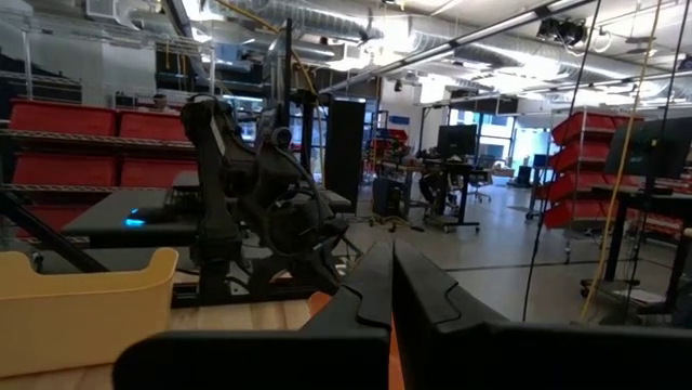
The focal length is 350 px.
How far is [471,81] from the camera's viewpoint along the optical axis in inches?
227.97

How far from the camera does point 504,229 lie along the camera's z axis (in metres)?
4.913

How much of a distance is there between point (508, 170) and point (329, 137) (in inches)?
143.69

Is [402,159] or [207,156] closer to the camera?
[207,156]

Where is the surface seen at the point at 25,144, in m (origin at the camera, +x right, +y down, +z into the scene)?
(-1.959, -0.316, 2.106)

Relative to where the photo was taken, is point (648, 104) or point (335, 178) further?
point (648, 104)

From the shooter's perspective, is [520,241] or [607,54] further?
[607,54]

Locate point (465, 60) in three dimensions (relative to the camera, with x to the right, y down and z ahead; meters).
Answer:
(1.747, -2.051, 5.250)

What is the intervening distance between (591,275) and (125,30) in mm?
5779

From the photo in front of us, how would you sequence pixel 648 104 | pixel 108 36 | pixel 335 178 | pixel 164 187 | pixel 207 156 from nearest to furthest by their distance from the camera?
pixel 207 156, pixel 164 187, pixel 335 178, pixel 108 36, pixel 648 104

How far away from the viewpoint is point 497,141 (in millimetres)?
5782

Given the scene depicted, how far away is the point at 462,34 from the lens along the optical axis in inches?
182.70

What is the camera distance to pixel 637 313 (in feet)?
8.172

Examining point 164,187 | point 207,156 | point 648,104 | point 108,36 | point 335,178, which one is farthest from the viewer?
point 648,104

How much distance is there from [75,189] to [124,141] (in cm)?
40.9

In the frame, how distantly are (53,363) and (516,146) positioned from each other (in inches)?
244.53

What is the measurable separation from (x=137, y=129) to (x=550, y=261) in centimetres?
397.6

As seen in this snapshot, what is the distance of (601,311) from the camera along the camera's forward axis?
260.2 centimetres

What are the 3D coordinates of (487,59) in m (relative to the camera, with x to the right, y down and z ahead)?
(2.054, -2.049, 5.200)

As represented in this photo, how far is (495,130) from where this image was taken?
5.777 meters

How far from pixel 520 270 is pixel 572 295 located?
56.2 centimetres

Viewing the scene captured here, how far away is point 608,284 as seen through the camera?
2.796 m

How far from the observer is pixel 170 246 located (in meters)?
0.938
